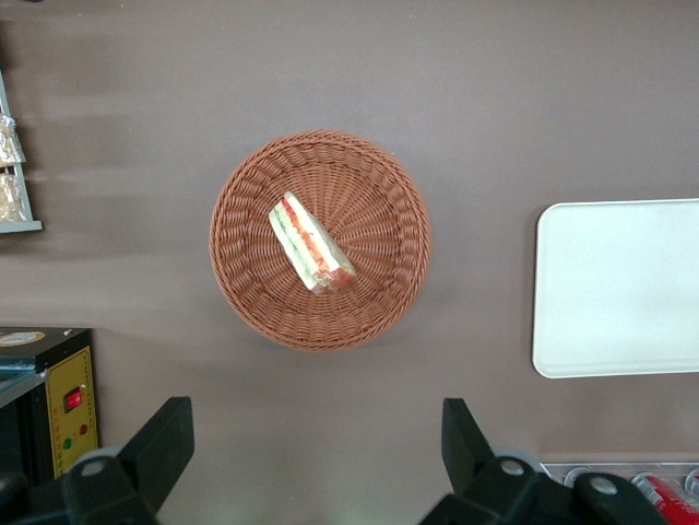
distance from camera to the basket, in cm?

59.6

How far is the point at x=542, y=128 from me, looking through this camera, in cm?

59.7

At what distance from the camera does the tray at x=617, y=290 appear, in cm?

63.5

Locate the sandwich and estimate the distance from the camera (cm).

x=310, y=244, 51.3 centimeters

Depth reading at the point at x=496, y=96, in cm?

58.8

